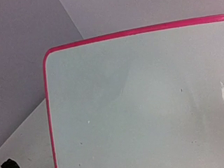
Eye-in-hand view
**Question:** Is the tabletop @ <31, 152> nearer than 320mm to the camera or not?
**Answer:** no

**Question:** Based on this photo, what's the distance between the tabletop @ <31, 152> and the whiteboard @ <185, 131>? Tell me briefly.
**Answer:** The vector from the tabletop @ <31, 152> to the whiteboard @ <185, 131> has a length of 543mm.

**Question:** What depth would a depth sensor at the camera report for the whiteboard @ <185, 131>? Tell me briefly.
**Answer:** The whiteboard @ <185, 131> has a depth from the camera of 203mm.

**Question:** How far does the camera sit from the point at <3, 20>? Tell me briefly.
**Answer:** From the lens, the point at <3, 20> is about 778mm away.

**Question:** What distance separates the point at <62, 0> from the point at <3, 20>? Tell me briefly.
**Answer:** The point at <3, 20> lies at a distance from the point at <62, 0> of about 253mm.

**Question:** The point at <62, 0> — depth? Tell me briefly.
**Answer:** The camera sees the point at <62, 0> at a depth of 915mm.

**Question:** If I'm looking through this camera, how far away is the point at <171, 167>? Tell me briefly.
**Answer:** Measured from the camera, the point at <171, 167> is 213mm away.

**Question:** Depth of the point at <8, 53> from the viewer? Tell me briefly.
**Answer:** Along the camera's viewing axis, the point at <8, 53> is 798mm out.

